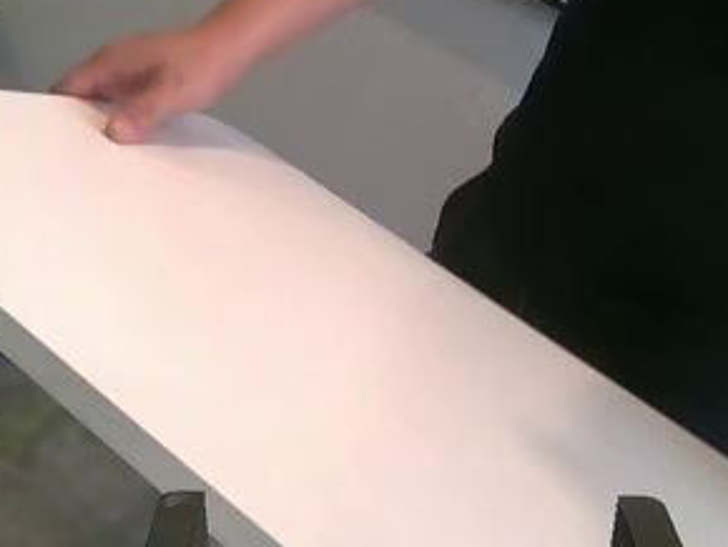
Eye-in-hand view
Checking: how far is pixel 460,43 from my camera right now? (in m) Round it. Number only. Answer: 1.40
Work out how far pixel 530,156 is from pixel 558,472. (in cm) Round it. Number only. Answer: 34
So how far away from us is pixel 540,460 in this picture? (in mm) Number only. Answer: 516
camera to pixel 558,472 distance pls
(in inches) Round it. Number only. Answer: 20
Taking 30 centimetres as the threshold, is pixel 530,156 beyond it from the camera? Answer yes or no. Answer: Yes
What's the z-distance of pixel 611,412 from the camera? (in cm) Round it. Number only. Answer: 64
